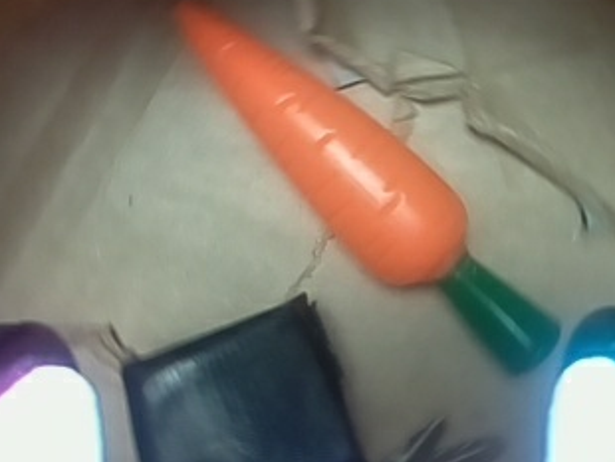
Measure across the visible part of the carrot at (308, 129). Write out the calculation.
True size ≈ 13.6 cm
Edges: (182, 3), (538, 360)
Apparent size = √((538 − 182)² + (360 − 3)²) = 504 px
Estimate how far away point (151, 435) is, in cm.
14.3
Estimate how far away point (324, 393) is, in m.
0.145
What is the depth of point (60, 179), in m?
0.179
